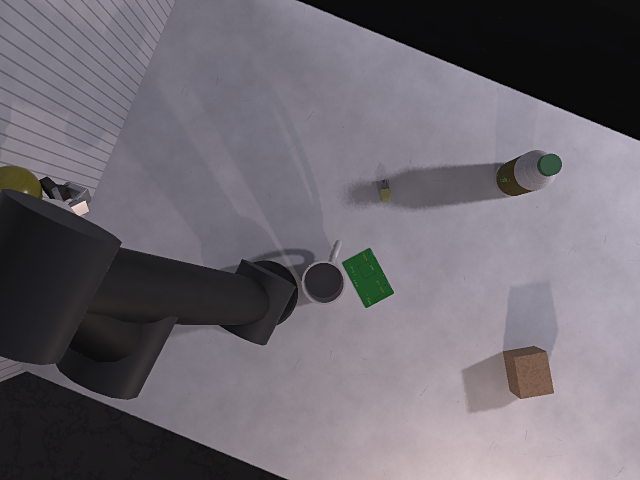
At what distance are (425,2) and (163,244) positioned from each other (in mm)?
815

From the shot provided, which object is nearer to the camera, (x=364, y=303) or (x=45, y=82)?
(x=45, y=82)

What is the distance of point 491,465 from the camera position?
1.049m

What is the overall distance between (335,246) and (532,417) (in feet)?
1.446

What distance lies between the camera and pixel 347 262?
1.054 meters

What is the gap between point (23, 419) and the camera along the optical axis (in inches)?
75.94

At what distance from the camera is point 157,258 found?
0.561m

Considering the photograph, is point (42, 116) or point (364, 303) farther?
point (364, 303)

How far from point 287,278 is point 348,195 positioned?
172 millimetres

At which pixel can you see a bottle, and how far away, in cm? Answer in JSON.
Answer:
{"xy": [527, 173], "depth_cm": 91.3}

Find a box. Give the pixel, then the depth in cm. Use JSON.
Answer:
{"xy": [528, 372], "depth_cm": 99.2}

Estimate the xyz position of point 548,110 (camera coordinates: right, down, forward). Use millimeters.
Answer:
(380, -216, 1059)

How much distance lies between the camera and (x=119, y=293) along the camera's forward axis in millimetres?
475

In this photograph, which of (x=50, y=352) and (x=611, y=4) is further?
(x=611, y=4)

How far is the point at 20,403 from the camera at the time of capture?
1.930m

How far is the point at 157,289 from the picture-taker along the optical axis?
53.2 cm

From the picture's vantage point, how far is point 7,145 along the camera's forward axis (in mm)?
740

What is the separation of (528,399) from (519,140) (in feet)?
1.408

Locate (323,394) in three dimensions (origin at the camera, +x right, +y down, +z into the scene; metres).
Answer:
(0.006, 0.255, 1.050)
